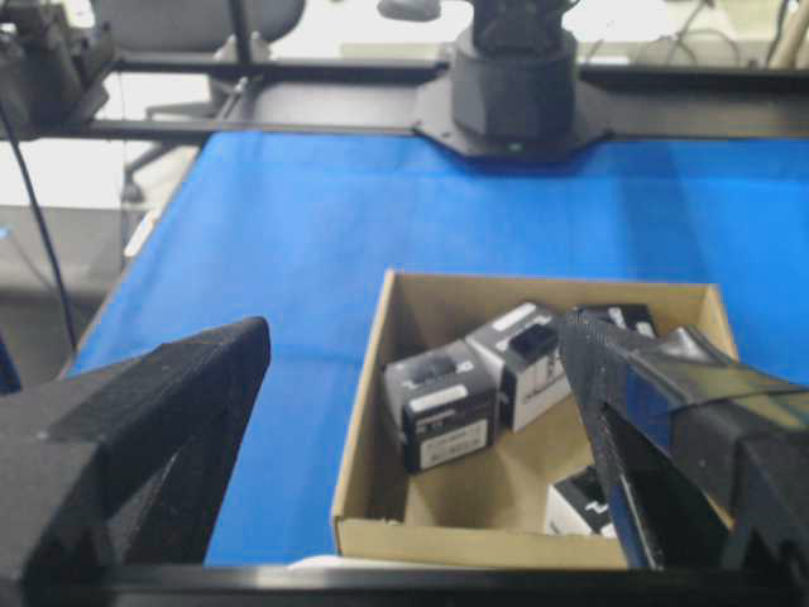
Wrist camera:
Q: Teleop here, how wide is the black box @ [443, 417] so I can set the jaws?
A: 7.0 centimeters.
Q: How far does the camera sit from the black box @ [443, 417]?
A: 47.8 centimeters.
